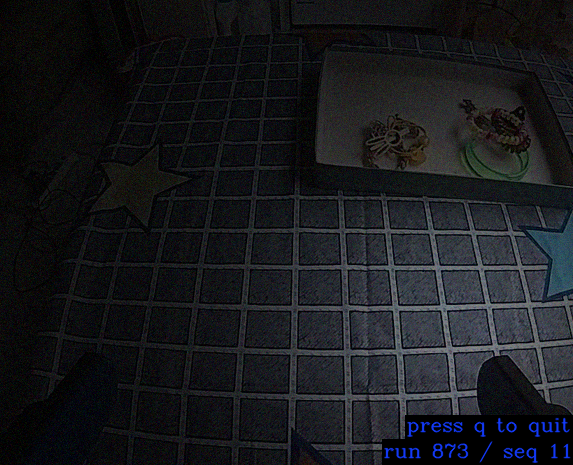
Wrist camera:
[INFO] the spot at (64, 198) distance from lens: 116.2 cm
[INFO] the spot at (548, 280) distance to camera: 35.8 cm
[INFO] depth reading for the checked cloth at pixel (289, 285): 37.4 cm
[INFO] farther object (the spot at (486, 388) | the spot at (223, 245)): the spot at (223, 245)
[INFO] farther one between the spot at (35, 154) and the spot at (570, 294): the spot at (35, 154)
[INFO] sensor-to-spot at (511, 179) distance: 41.3 cm
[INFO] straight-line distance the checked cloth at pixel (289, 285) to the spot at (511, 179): 26.1 cm
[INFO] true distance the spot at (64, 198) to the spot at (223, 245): 97.8 cm
